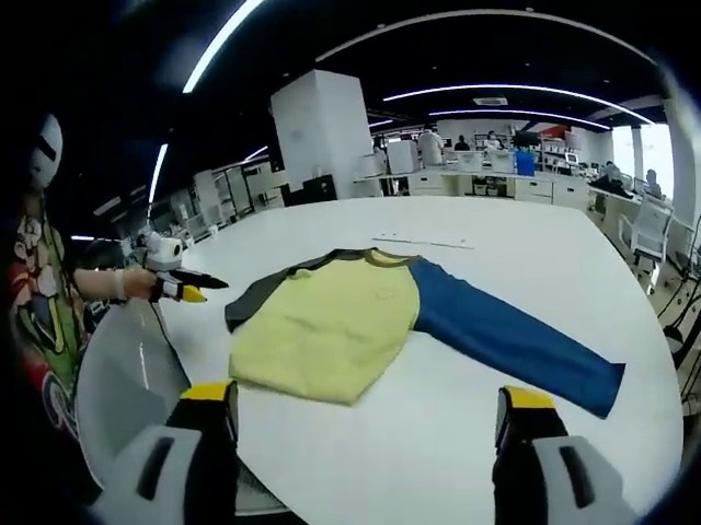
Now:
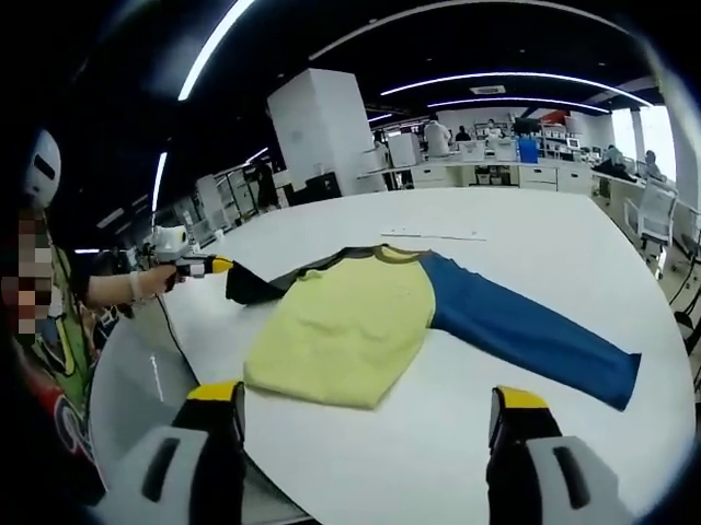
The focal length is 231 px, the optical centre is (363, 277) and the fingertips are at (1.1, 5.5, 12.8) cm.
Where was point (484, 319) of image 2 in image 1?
[468, 325]
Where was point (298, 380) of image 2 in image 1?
[282, 374]
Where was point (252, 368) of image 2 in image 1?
[237, 360]
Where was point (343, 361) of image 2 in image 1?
[327, 358]
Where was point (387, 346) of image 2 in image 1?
[370, 345]
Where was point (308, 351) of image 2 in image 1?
[293, 347]
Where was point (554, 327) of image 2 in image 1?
[537, 334]
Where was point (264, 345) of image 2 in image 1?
[251, 338]
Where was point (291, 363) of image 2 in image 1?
[276, 358]
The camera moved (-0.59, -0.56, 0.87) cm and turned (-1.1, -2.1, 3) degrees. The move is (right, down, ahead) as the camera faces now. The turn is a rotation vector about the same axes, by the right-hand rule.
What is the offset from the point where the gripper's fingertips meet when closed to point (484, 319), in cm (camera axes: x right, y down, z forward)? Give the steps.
Match in image 1: (468, 325)
Lens distortion: too large to triangulate
Estimated depth ≈ 27.1 cm
Right of the camera ≈ 15.9 cm
Down from the camera ≈ 5.6 cm
From the fingertips = (right, down, depth) - fingertips = (15.9, 5.6, 27.1) - (1.1, 5.5, 12.8) = (14.8, 0.1, 14.3) cm
Between the fingers? no
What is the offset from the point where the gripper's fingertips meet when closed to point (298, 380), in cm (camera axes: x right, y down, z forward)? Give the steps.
Match in image 1: (282, 374)
Lens distortion: too large to triangulate
Estimated depth ≈ 26.0 cm
Right of the camera ≈ -8.0 cm
Down from the camera ≈ 12.9 cm
From the fingertips = (right, down, depth) - fingertips = (-8.0, 12.9, 26.0) - (1.1, 5.5, 12.8) = (-9.1, 7.4, 13.2) cm
Between the fingers? no
